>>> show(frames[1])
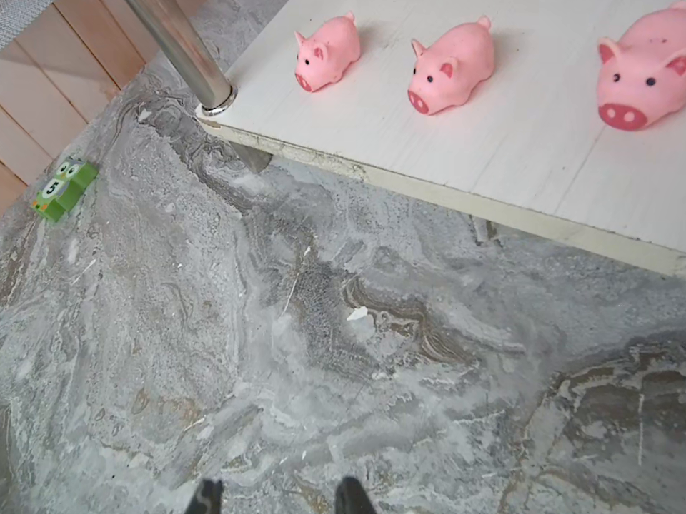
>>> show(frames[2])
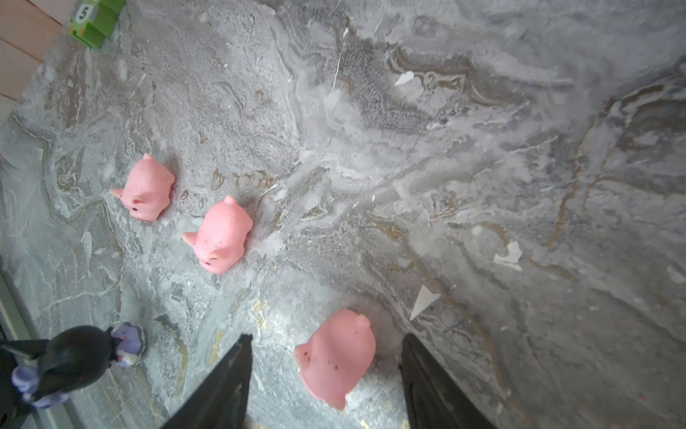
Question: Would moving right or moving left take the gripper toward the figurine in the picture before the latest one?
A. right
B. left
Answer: A.

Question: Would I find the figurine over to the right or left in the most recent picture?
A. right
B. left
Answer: B.

